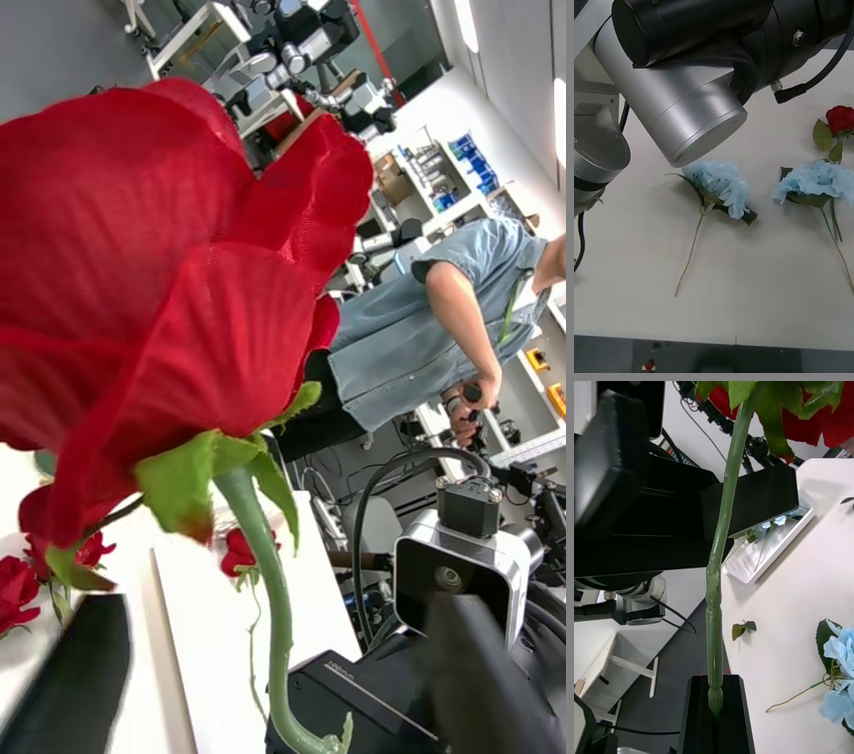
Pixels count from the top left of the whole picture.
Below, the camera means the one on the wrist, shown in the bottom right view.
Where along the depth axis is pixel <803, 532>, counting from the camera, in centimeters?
74.6 centimeters

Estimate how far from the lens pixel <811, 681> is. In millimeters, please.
462 millimeters

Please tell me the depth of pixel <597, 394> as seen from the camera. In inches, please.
5.2 inches

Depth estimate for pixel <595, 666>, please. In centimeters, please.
281.9 centimeters

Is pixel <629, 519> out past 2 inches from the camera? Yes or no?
yes

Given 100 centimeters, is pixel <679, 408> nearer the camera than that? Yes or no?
no

